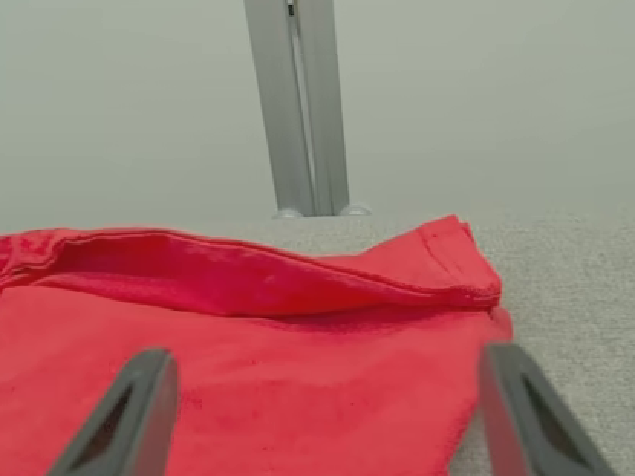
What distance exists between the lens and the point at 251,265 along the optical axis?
0.306 m

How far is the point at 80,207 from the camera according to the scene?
807mm

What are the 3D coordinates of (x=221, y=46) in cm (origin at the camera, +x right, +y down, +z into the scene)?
(-9.0, -17.6, 71.4)

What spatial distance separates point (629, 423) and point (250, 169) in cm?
55.4

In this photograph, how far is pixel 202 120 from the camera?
74.8 cm

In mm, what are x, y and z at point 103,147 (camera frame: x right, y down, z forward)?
(-218, -91, 773)

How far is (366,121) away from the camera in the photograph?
0.728 metres

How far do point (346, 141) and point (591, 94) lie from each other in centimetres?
22.3

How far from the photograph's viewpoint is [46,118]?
766mm

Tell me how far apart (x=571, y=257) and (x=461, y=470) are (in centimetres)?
15.9

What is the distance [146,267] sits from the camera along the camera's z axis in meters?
0.325

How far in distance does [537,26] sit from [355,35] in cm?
15.6

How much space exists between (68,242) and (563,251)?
23.4 cm

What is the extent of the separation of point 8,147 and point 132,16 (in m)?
0.201

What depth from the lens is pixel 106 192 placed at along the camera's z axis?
2.608 ft

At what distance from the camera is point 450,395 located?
22.7cm

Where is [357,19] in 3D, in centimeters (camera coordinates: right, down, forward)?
(3.4, -19.2, 68.7)

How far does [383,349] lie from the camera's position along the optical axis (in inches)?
10.37
